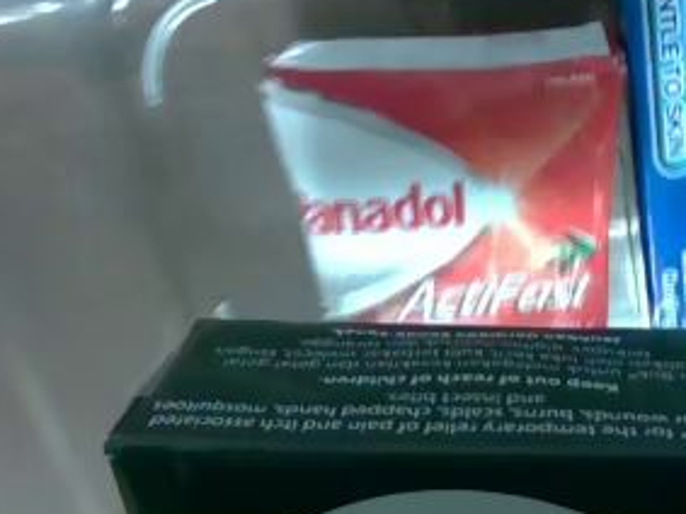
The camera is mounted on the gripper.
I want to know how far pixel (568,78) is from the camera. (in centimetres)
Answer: The depth is 15 centimetres.
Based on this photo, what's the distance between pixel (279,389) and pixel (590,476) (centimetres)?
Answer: The distance is about 3 centimetres.
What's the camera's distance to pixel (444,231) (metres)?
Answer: Estimated at 0.16 metres.
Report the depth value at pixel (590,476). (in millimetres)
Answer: Depth: 59 millimetres.
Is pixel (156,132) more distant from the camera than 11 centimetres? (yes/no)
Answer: Yes.
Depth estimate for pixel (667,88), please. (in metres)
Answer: Pixel (667,88) sits about 0.15 metres away.
